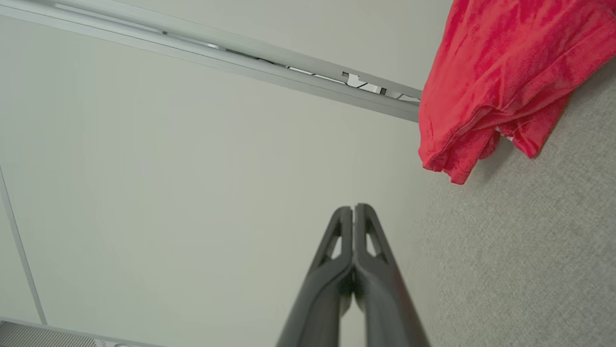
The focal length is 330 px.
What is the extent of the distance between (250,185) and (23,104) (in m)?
0.51

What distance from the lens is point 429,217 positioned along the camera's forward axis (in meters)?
0.37

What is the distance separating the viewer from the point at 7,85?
0.75m

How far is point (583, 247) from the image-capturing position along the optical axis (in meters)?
0.15

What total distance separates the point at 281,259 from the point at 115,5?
66.5 centimetres

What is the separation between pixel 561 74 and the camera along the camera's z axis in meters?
0.18

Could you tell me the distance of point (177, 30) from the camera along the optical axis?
2.247ft

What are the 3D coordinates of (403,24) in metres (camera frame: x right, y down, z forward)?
(0.185, -0.292, 0.631)

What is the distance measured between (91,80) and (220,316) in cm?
70.2

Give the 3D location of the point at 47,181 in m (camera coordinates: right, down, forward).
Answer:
(-0.623, 0.021, 0.849)

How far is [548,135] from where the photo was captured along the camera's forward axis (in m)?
0.20

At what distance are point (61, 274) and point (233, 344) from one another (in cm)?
52.7

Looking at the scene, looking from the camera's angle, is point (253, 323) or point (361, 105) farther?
point (253, 323)

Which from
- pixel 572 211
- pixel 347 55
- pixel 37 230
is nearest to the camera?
pixel 572 211

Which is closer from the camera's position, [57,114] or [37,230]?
[57,114]

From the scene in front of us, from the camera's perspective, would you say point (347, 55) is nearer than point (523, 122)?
No

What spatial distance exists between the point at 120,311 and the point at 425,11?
1137mm

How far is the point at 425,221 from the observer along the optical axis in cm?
37.9

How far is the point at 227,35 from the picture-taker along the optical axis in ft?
2.23

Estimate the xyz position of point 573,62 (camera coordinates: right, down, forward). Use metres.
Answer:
(0.155, -0.066, 0.173)

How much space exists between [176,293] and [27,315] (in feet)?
1.57

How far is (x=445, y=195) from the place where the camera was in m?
0.34

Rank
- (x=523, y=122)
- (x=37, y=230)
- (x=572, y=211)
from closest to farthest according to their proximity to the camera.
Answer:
(x=572, y=211) < (x=523, y=122) < (x=37, y=230)
